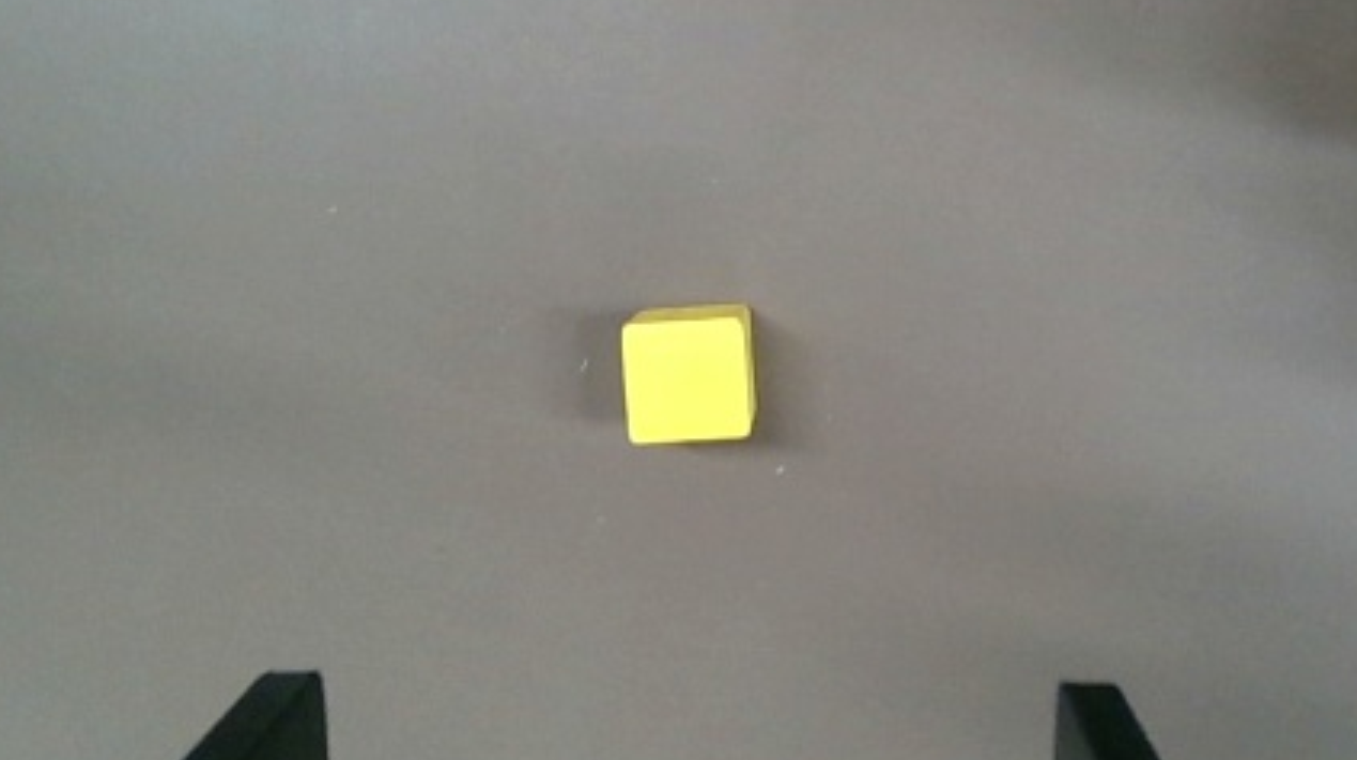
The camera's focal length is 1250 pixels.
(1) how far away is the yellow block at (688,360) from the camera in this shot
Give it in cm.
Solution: 50.7 centimeters
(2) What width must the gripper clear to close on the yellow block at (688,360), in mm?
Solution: 51 millimeters
